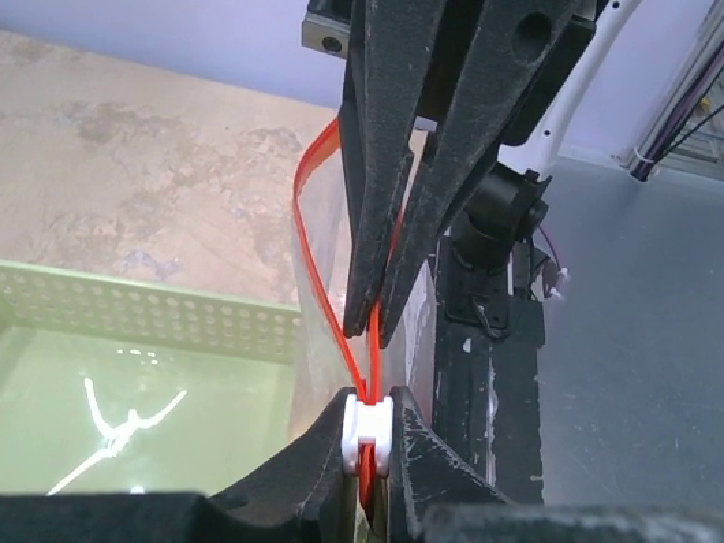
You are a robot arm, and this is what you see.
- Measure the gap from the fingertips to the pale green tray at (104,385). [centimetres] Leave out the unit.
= 39.2
